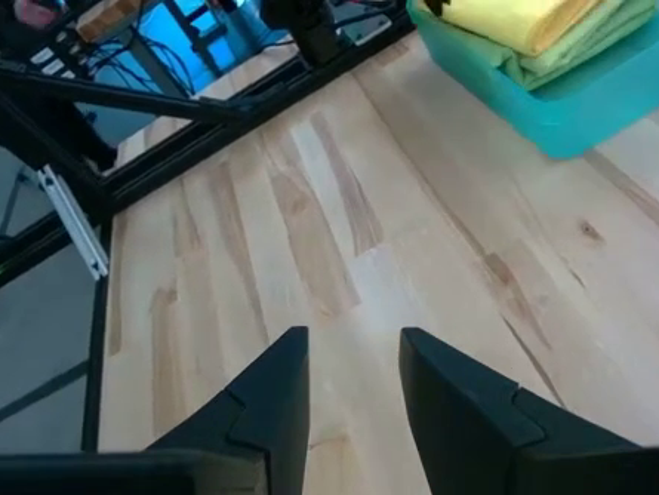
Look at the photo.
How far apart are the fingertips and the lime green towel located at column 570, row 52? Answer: 39.7 centimeters
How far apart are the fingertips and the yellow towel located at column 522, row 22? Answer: 37.2 centimeters
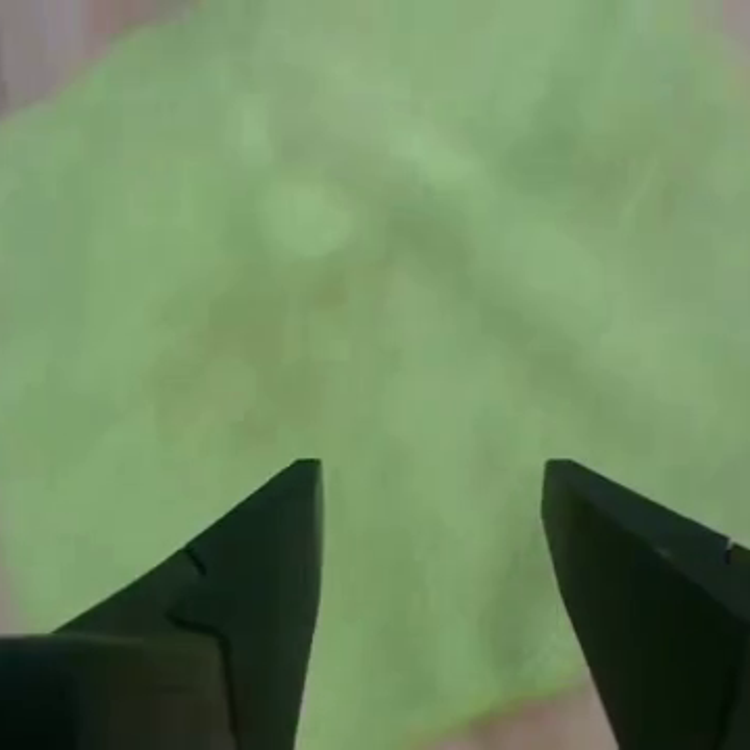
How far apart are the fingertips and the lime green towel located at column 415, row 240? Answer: 13.4 centimeters
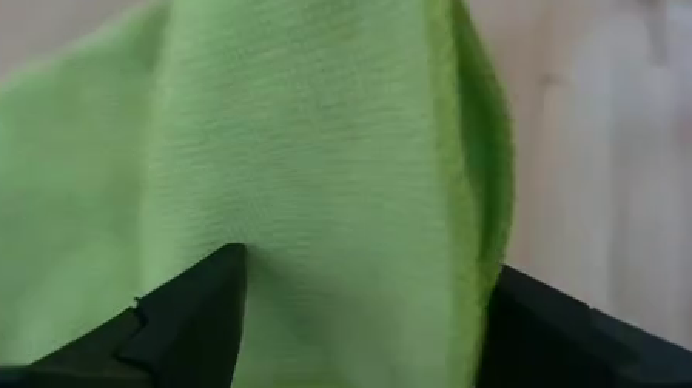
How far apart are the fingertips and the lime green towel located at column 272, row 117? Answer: 3.7 centimeters
